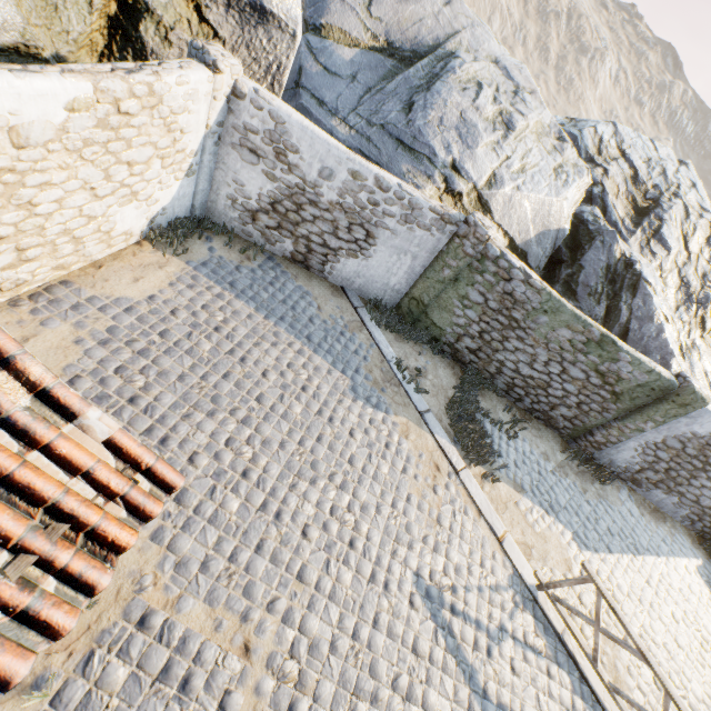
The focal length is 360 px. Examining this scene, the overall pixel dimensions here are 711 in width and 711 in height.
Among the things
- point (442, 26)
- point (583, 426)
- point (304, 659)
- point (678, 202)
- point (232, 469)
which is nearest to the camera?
point (304, 659)

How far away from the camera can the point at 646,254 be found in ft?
42.1

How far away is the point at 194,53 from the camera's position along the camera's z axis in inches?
240

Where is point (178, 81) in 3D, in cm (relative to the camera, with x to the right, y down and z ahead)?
(-279, -431, 559)

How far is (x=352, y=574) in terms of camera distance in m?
5.34

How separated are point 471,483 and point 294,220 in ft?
23.1

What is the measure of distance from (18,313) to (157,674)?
5153 millimetres

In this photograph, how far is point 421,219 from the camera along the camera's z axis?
789cm

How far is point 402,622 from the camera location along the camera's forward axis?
17.3ft

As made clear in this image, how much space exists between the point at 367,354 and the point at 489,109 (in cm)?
720

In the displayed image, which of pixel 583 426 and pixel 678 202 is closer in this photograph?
pixel 583 426

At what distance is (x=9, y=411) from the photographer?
67.4 inches

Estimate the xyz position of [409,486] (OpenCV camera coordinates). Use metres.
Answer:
(1.02, 2.48, 6.76)

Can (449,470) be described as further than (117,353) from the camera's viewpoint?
Yes

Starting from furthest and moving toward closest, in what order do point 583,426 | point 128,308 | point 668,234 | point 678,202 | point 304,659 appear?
point 678,202
point 668,234
point 583,426
point 128,308
point 304,659

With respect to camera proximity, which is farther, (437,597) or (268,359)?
(268,359)

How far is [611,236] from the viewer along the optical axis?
1031 centimetres

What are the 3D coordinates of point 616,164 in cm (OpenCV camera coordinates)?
(1010, -739, 1378)

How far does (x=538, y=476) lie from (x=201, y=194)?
33.8ft

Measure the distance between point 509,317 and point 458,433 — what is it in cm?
311

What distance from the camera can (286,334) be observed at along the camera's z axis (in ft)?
24.7

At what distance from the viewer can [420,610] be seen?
5500 millimetres

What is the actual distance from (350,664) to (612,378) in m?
8.26
